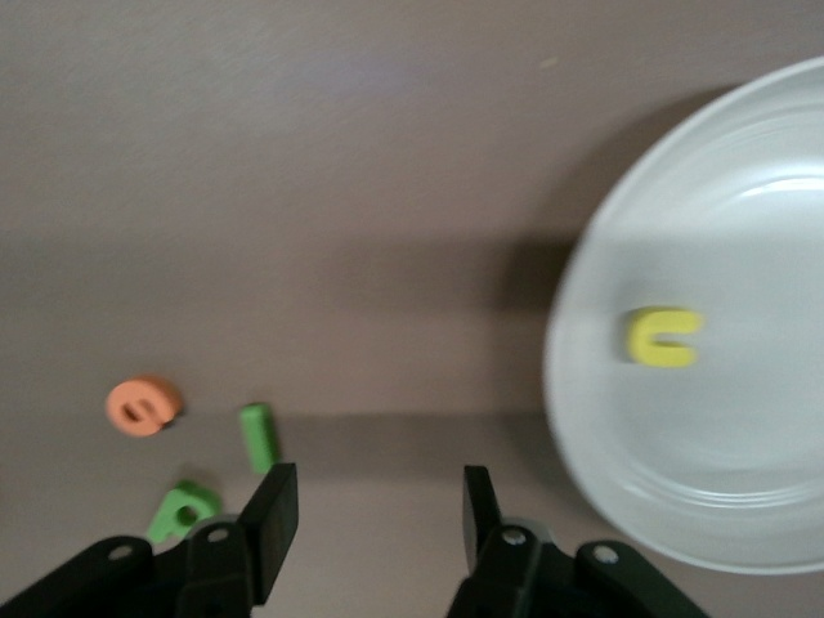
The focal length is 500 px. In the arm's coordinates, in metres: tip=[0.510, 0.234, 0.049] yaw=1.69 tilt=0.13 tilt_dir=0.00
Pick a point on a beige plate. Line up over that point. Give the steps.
Beige plate: at (721, 491)
Going straight down, the gripper lands at: (390, 417)
Gap right in the picture ≈ 0.147 m
Gap up in the picture ≈ -0.036 m
Picture right, in the arm's axes = (cos(yaw), sin(yaw)) = (cos(1.69), sin(1.69)) = (-0.119, 0.993)
Picture up, in the arm's axes = (-sin(yaw), cos(yaw)) = (-0.993, -0.119)
Move = gap right * picture right + gap up * picture up = 0.147 * (-0.119, 0.993) + (-0.036) * (-0.993, -0.119) = (0.018, 0.150) m
New position = tip + move = (0.510, 0.234) + (0.018, 0.150) = (0.528, 0.384) m
Distance to move = sqrt(0.018^2 + 0.150^2) = 0.151 m
Already lined up (within 0.02 m)? 0.151 >= 0.02, so no
